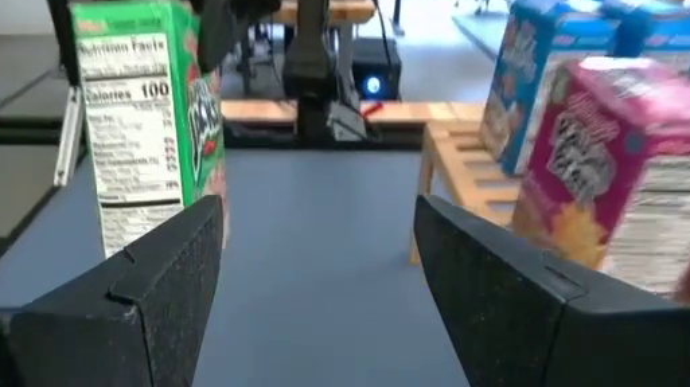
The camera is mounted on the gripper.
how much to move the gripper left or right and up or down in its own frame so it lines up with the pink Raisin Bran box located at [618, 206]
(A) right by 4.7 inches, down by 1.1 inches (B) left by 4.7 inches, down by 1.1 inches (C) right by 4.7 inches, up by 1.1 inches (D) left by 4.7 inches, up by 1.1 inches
A
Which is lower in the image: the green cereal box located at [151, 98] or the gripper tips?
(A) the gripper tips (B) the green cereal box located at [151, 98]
A
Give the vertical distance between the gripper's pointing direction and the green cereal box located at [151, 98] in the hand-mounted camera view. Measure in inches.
up by 0.5 inches
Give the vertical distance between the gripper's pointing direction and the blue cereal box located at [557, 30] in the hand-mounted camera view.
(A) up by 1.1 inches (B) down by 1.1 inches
A
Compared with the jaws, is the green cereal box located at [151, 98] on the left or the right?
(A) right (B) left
B
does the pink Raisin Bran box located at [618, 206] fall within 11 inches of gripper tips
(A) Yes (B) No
A
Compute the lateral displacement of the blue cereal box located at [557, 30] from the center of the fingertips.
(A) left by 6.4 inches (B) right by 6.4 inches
B
